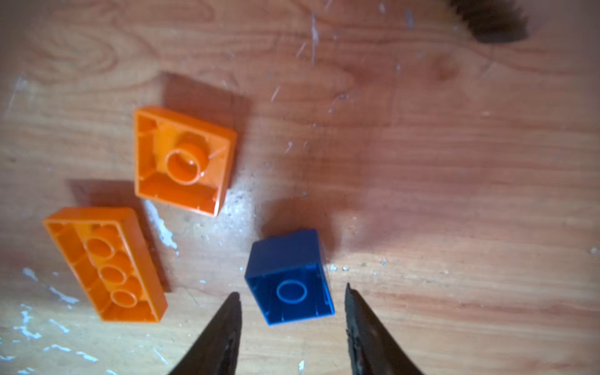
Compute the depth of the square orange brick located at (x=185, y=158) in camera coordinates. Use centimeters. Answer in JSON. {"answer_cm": 8.2}
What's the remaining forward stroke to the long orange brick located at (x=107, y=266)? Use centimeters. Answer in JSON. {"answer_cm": 1.2}
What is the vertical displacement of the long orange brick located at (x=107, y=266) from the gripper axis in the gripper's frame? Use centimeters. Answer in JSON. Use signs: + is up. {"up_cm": 0.7}
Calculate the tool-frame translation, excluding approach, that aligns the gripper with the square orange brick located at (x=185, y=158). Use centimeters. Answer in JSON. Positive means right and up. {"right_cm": -4.3, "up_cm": 5.9}
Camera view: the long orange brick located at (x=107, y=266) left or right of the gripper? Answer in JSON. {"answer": "left"}
